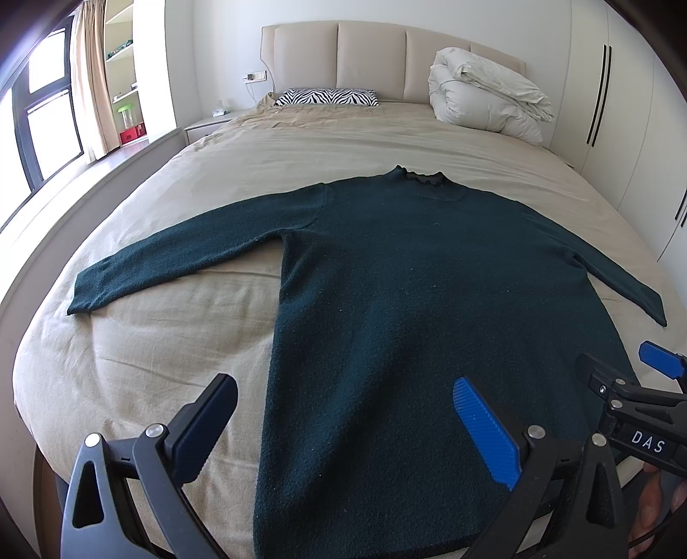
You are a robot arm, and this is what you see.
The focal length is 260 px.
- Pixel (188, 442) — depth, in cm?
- Roughly 6.5 cm.
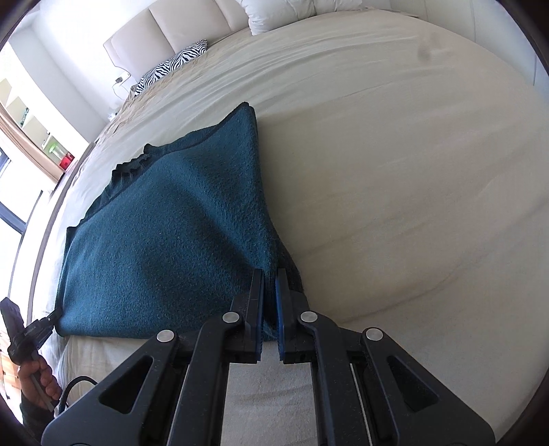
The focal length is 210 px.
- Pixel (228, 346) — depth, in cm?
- Roughly 6.8 cm.
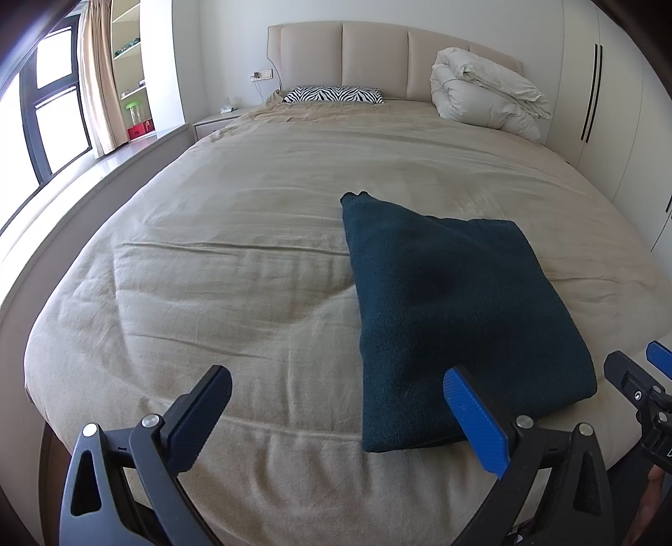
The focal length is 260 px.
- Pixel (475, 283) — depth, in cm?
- Roughly 21.8 cm.
